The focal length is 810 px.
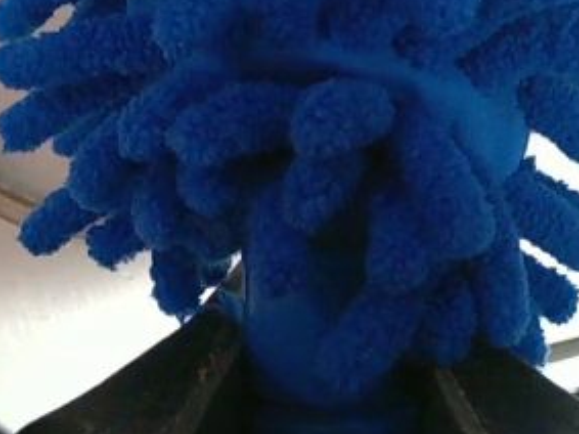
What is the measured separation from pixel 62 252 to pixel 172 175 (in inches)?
5.44

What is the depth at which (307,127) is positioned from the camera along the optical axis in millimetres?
96

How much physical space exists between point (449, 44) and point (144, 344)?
0.167 metres

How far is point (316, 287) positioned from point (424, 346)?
0.016m

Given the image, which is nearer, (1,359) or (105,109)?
(105,109)

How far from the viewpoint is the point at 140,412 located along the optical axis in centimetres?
8.4

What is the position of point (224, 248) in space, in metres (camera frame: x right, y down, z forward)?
(-0.009, 0.004, 0.115)

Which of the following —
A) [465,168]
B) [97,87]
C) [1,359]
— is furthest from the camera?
[1,359]

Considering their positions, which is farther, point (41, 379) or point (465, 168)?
point (41, 379)

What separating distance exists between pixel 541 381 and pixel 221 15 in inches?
2.26

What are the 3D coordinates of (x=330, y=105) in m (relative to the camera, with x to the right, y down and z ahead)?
(0.005, -0.013, 0.095)

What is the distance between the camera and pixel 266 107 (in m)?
0.100

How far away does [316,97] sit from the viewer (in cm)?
9.6

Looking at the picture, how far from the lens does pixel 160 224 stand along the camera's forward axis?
11.3 centimetres

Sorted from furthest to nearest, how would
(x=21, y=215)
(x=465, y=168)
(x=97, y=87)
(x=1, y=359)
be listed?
(x=1, y=359) > (x=21, y=215) > (x=97, y=87) > (x=465, y=168)

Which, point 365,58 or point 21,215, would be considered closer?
point 365,58

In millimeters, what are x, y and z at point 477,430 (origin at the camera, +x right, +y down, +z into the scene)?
(18, 20, 74)

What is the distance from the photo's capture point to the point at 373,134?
0.319ft

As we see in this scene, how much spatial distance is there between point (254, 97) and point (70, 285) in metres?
0.157

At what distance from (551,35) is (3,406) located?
20.9cm

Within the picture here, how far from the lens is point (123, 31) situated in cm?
10.9

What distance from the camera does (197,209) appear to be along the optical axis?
10.9cm

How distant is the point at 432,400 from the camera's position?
0.093 meters
